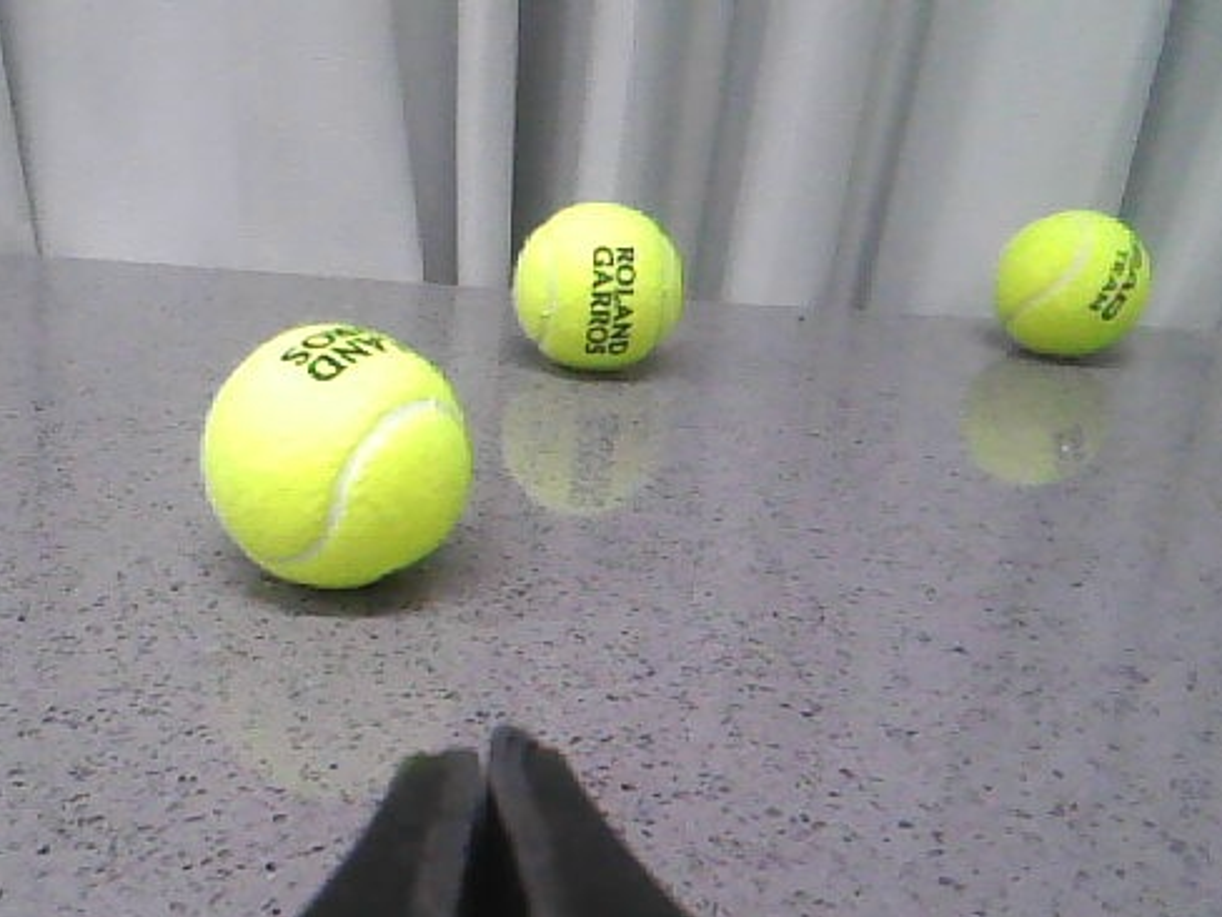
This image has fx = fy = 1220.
Edge to edge, how wide is the tennis ball seen at x=336, y=452 (centimetres)? Leave out the unit. 6.6
